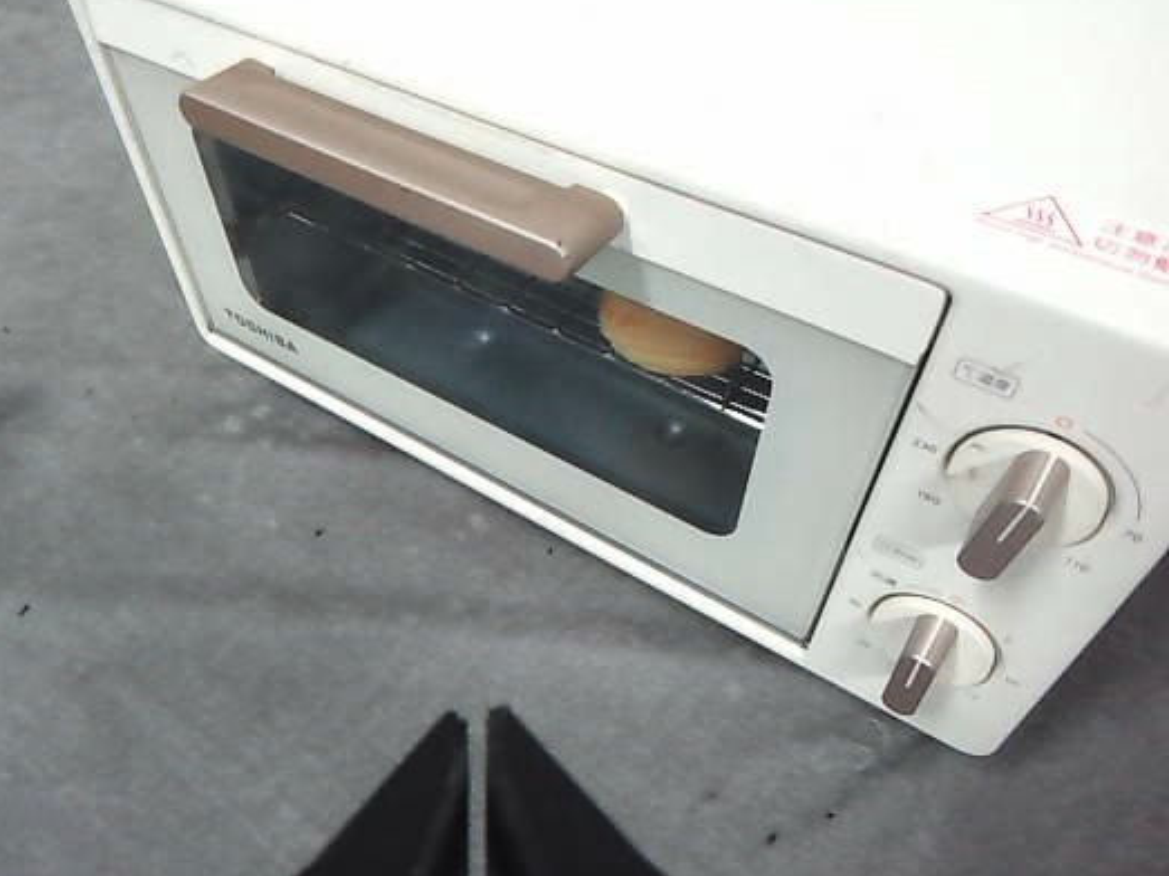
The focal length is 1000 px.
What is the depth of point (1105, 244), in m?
0.21
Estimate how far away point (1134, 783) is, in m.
0.35
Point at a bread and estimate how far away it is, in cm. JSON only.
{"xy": [660, 343], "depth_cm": 32.9}
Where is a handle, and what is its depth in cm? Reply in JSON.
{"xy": [539, 226], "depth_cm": 24.4}
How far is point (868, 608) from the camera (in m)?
0.31
